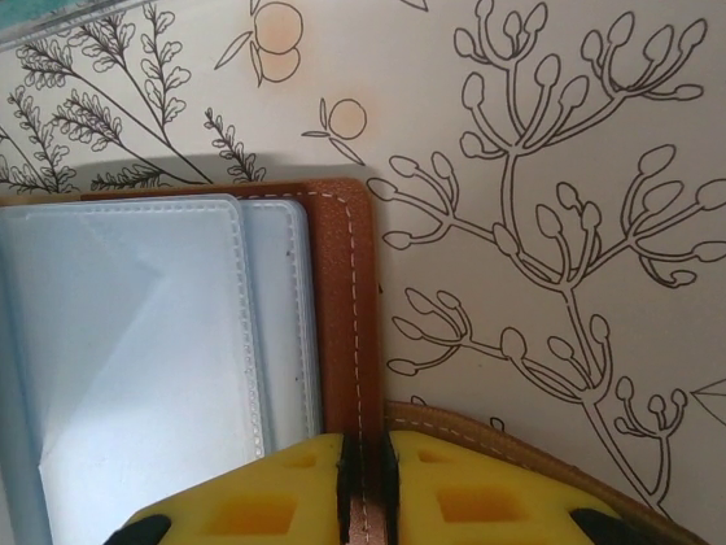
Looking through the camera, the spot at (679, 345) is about 3.1 inches away.
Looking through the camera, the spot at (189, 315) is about 3.7 inches away.
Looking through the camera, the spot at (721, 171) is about 2.9 inches away.
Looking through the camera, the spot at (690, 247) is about 3.0 inches away.
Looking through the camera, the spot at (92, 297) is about 4.0 inches away.
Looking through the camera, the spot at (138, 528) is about 2.5 inches away.
